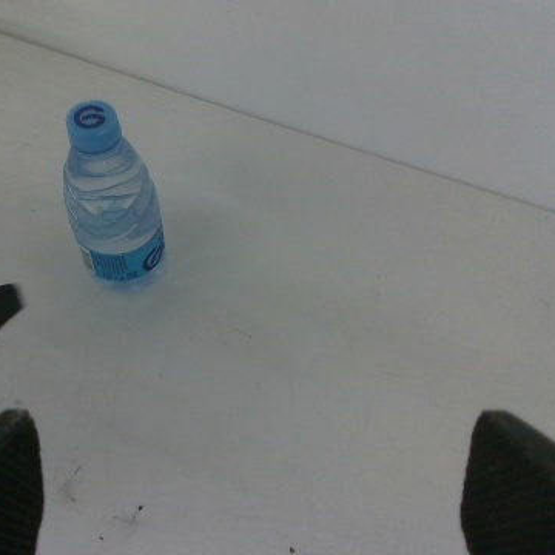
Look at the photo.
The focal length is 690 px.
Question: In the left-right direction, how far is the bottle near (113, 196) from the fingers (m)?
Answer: left: 0.073 m

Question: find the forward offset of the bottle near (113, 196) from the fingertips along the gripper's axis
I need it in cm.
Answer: 35.1 cm

